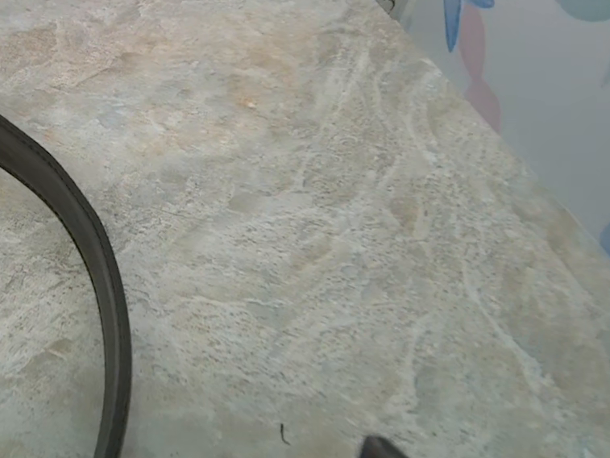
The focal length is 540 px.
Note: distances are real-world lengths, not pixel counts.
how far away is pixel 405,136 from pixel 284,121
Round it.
My estimate is 7 cm.
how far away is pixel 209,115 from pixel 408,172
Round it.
My estimate is 11 cm.
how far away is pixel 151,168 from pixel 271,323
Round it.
My estimate is 9 cm.
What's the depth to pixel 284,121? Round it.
Maybe 33 cm.
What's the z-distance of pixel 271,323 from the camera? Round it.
Pixel 271,323 sits about 24 cm away.
